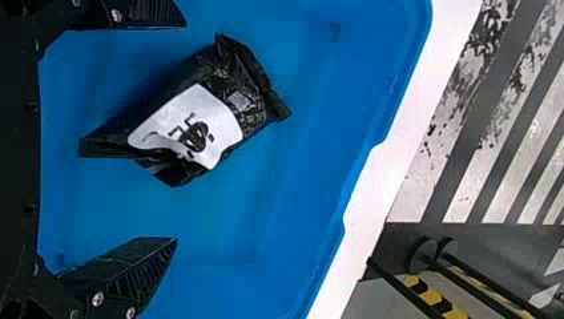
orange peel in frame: 0
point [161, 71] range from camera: 207 millimetres
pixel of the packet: [200, 126]
